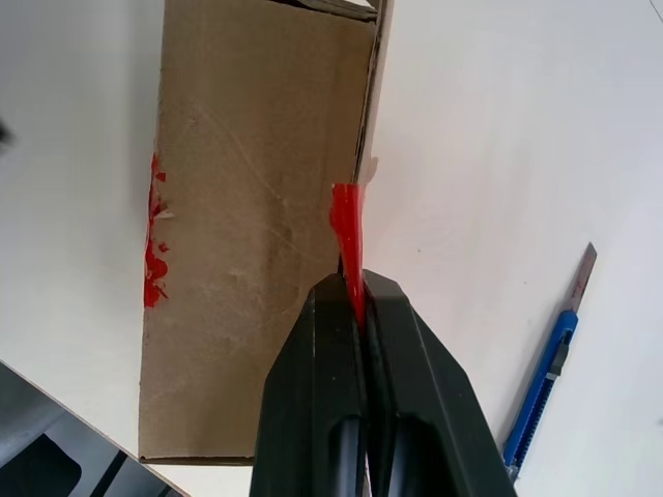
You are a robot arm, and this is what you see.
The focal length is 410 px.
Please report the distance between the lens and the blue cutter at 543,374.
About 24.6 cm.

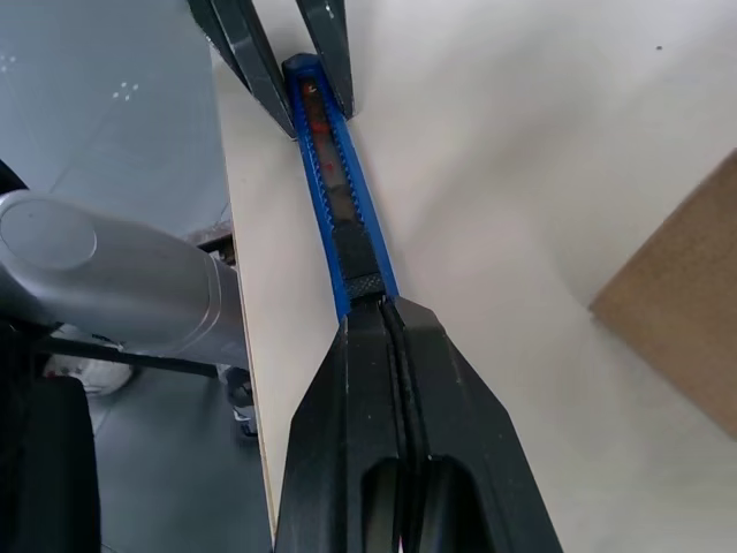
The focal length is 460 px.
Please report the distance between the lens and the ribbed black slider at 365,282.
About 10.2 cm.

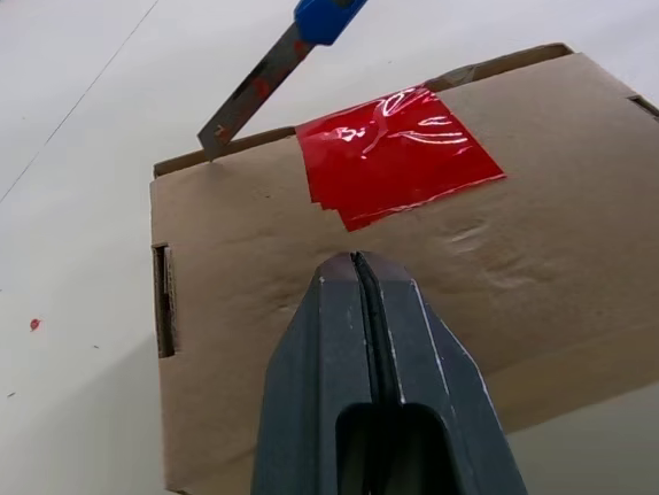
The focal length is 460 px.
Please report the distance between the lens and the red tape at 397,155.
About 13.2 cm.

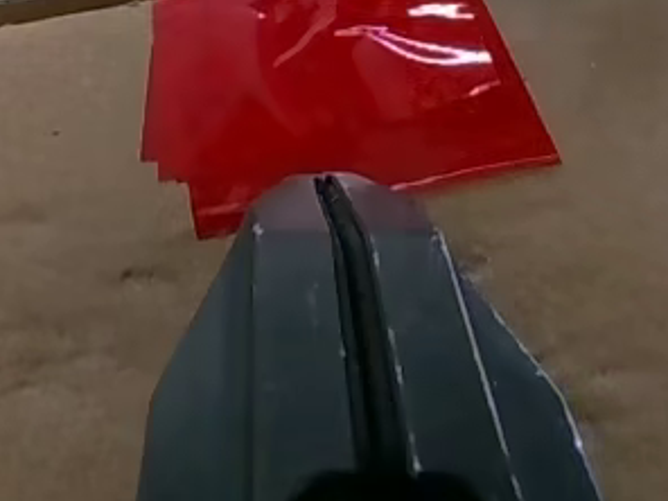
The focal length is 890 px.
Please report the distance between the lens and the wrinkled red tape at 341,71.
About 12.1 cm.

